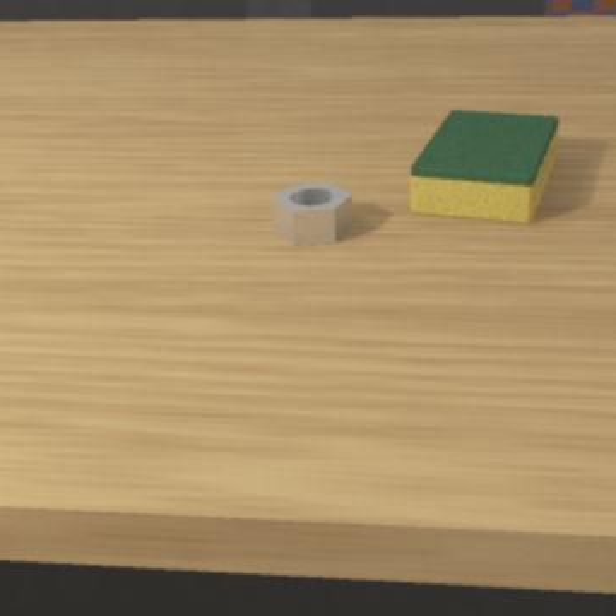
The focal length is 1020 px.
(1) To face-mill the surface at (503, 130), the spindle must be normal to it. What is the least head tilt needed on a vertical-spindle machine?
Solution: 0°
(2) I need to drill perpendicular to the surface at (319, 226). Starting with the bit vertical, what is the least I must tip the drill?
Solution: 90°
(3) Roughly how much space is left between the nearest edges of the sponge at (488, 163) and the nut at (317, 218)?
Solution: 3.8 cm
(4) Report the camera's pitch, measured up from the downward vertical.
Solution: 61°
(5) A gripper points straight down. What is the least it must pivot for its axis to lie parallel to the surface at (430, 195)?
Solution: 0°
